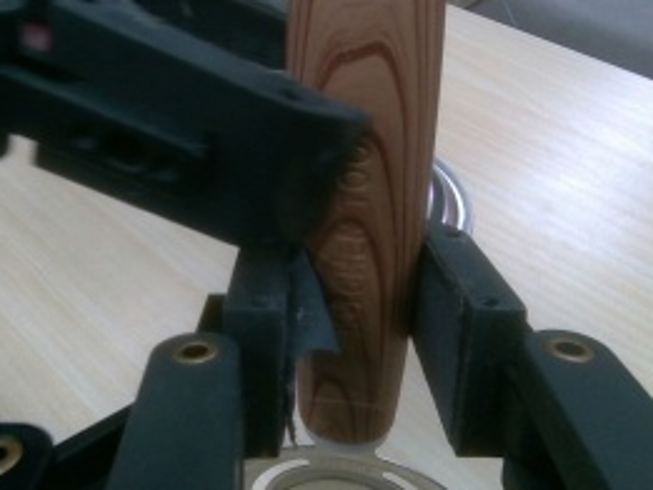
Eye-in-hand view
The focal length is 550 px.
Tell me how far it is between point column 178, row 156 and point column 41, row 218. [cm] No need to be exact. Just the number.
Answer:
30
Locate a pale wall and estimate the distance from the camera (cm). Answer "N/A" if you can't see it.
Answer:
N/A
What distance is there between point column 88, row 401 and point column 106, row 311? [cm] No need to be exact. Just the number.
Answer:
5
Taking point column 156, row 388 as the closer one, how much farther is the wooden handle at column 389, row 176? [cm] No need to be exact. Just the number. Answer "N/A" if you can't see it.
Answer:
3
